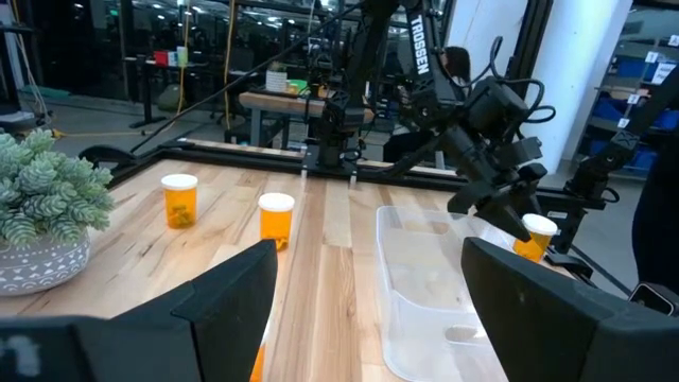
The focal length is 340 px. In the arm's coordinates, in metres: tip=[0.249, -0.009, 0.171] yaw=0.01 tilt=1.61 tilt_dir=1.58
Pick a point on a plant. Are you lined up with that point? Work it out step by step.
Plant: pixel (55, 200)
Spot straight below the gripper: below the picture
Error right in the picture: about -0.256 m
Error up in the picture: about 0.188 m
Picture right, in the arm's axes = (cos(yaw), sin(yaw)) = (cos(0.01), sin(0.01)) = (1.000, 0.010)
Picture up, in the arm's axes = (-sin(yaw), cos(yaw)) = (-0.010, 1.000)
Move = error right * picture right + error up * picture up = -0.256 * (1.000, 0.010) + 0.188 * (-0.010, 1.000) = (-0.258, 0.185) m
Target = tip + move = (0.249, -0.009) + (-0.258, 0.185) = (-0.009, 0.176) m
Length of the move = sqrt((-0.258)^2 + 0.185^2) = 0.317 m
Lined up (within 0.02 m)? 0.317 >= 0.02, so no
